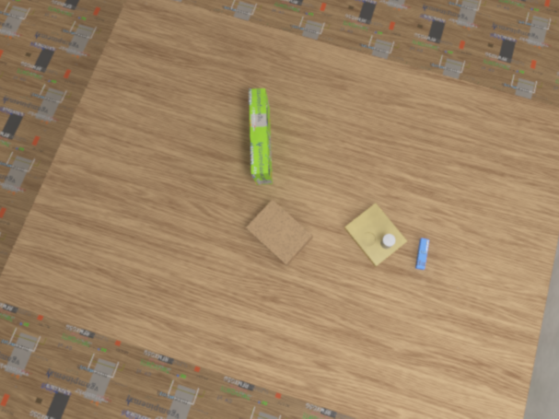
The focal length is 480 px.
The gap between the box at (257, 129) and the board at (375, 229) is 0.159 m.
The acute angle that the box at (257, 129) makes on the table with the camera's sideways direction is 88°.
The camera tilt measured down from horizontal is 77°.
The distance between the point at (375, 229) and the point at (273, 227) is 0.184 m.
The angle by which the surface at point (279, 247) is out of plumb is 90°.
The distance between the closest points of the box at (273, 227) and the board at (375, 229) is 0.060 m.
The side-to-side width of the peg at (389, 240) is 0.021 m.
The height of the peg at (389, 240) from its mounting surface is 0.038 m.
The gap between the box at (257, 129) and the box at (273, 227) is 0.037 m.
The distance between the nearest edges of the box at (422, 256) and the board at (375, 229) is 0.024 m.
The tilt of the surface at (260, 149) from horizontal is 0°.
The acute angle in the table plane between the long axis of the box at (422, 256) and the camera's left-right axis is 77°.
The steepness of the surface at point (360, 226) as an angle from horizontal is 0°.
